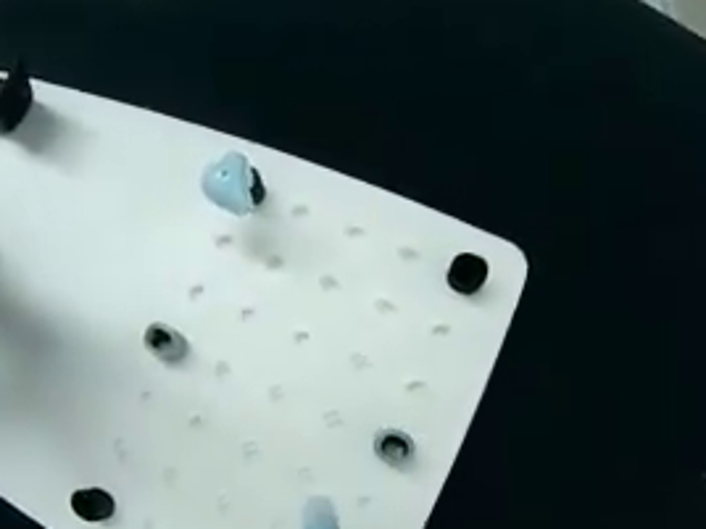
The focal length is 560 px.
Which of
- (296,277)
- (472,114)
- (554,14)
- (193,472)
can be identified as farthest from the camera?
(554,14)

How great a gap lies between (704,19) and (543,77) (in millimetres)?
1564

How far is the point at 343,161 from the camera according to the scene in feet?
0.681

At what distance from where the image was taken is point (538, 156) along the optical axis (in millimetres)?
209

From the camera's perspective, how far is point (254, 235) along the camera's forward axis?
0.620ft

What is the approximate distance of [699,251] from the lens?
7.80 inches

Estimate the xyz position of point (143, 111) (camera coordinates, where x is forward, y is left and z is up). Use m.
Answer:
(0.208, 0.083, 0.064)

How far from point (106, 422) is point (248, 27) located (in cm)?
17.6

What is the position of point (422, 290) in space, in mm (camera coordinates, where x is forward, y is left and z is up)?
(183, -23, -8)

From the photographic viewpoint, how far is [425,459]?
0.543 feet

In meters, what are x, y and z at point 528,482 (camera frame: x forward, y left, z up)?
(0.170, -0.060, -0.072)

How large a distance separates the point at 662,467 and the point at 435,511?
88mm

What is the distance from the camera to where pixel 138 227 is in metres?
0.191

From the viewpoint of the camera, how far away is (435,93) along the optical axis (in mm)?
218

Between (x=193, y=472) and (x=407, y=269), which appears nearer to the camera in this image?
(x=193, y=472)

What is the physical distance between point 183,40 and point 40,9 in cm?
9.9

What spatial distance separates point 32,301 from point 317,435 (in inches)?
4.59

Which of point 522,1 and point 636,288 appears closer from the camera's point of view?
point 636,288

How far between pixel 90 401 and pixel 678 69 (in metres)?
0.295

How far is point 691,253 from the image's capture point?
198 mm

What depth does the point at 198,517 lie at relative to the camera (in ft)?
0.521

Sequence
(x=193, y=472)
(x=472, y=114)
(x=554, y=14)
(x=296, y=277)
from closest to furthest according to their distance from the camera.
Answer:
(x=193, y=472)
(x=296, y=277)
(x=472, y=114)
(x=554, y=14)
